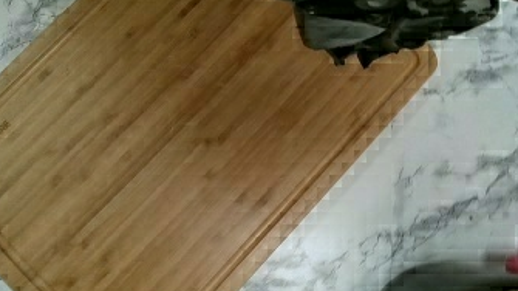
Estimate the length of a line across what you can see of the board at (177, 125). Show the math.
Physical size ~ 29.4 cm
Opposite edges: (65, 13), (286, 234)
Size in the image = sqrt((286 - 65)**2 + (234 - 13)**2) = 313 px
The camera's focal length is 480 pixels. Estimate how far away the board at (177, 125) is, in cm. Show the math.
Distance = focal length * physical size / size in the image = 480 * 29.4 / 313 = 45.1 cm
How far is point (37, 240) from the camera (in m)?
0.417
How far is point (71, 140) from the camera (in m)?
0.432
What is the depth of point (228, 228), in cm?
41.9
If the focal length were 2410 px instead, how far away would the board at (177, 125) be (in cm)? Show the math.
Distance = focal length * physical size / size in the image = 2410 * 29.4 / 313 = 226.4 cm
